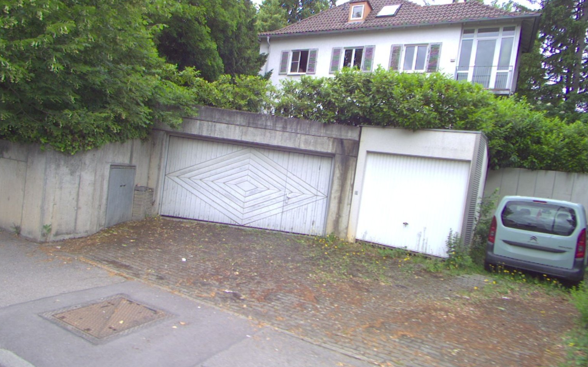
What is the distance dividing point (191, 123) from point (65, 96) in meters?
4.13

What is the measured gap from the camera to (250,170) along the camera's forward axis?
1008 centimetres

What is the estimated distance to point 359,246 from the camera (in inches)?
386

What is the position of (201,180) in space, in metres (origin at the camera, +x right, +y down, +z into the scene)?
(-2.45, -0.08, 9.99)

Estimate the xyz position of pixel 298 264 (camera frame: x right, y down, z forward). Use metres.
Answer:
(0.08, 1.46, 7.14)

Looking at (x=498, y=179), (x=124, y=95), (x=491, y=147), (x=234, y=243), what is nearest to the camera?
(x=124, y=95)

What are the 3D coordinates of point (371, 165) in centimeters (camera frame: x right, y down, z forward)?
(198, -45, 997)

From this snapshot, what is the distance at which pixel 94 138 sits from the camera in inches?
259

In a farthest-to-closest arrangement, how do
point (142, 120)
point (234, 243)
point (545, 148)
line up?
point (545, 148) > point (234, 243) > point (142, 120)

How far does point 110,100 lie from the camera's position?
6.88 meters

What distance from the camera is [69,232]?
20.8 feet

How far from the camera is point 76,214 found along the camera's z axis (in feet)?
21.2

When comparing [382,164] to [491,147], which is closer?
[382,164]

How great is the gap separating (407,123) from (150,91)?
5747 mm

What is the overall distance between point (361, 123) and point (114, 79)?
597cm

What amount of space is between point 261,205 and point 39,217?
5.27 meters

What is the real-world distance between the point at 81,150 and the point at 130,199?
2447mm

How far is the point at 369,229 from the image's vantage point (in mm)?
9906

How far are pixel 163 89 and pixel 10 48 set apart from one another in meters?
3.20

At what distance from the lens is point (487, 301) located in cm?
631

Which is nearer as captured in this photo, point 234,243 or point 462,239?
point 234,243

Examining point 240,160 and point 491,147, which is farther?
point 491,147

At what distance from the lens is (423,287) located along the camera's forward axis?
6718 mm
